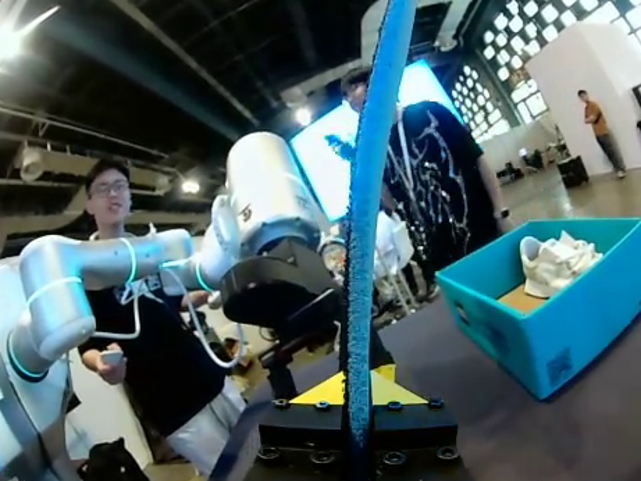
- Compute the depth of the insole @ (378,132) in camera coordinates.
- I'd say 0.07 m.
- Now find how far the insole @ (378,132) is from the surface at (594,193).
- That's roughly 5.04 m.
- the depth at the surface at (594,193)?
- Its depth is about 2.94 m.
